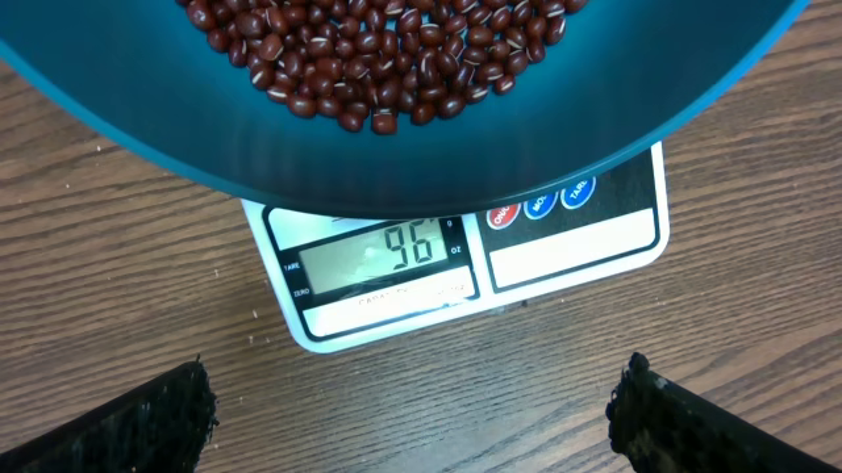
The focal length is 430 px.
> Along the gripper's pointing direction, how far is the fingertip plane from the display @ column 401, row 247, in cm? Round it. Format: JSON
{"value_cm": 7}
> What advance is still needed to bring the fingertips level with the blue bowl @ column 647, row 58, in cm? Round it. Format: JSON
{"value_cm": 3}
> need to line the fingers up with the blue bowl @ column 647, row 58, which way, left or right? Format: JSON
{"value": "right"}
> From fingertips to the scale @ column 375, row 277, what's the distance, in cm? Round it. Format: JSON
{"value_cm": 7}
